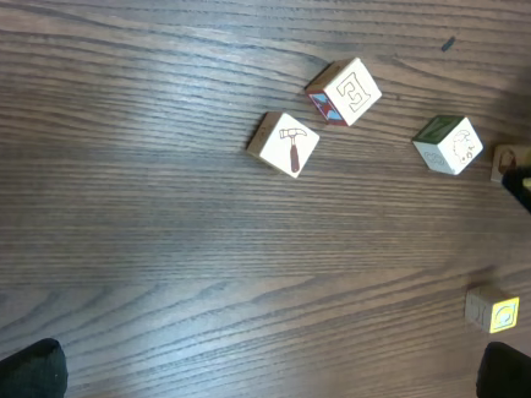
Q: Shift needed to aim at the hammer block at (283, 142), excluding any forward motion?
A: right: 1.0 cm and up: 0.9 cm
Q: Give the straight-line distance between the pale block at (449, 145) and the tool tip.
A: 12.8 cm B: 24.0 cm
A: B
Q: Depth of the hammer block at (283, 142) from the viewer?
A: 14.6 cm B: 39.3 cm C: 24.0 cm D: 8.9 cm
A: C
